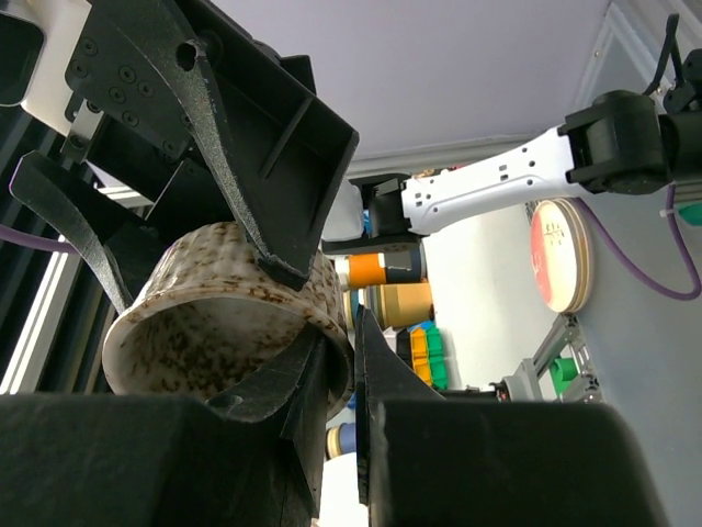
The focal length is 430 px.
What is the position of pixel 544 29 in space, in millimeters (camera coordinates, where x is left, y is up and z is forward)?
(-265, 331, 609)

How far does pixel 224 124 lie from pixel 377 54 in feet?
1.892

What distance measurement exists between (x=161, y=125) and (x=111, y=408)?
16.4 centimetres

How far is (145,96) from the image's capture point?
0.164m

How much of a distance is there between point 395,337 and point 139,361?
2.307 metres

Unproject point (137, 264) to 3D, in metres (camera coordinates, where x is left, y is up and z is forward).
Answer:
(0.088, -0.001, 0.171)

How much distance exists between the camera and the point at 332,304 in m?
0.128

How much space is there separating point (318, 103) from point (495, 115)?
661 millimetres

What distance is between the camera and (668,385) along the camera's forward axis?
0.543 m

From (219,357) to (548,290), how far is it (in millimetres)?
806

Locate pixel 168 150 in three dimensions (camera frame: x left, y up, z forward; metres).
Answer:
(0.078, 0.045, 0.177)

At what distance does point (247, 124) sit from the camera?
146 mm

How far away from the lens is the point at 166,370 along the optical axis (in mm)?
145

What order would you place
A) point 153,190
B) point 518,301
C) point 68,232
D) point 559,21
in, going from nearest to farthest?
point 68,232, point 153,190, point 559,21, point 518,301

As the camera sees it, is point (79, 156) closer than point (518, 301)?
Yes

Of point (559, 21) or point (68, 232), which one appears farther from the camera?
point (559, 21)

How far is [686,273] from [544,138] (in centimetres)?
24.7

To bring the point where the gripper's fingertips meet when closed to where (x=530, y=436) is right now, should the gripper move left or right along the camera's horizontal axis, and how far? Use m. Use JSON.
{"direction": "right", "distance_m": 0.018}

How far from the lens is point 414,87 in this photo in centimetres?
68.6

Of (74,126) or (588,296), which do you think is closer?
(74,126)

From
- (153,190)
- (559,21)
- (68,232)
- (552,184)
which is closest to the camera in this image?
(68,232)

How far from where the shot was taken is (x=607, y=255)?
2.185 feet

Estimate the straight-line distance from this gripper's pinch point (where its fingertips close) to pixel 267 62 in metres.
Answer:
0.093

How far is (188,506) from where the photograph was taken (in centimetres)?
3.2

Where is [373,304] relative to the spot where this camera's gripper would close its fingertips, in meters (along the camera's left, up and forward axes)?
(-0.094, -0.245, 2.494)

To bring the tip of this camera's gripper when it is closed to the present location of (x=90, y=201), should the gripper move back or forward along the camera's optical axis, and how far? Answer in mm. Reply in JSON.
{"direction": "forward", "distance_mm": 27}

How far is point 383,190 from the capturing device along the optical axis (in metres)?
0.536
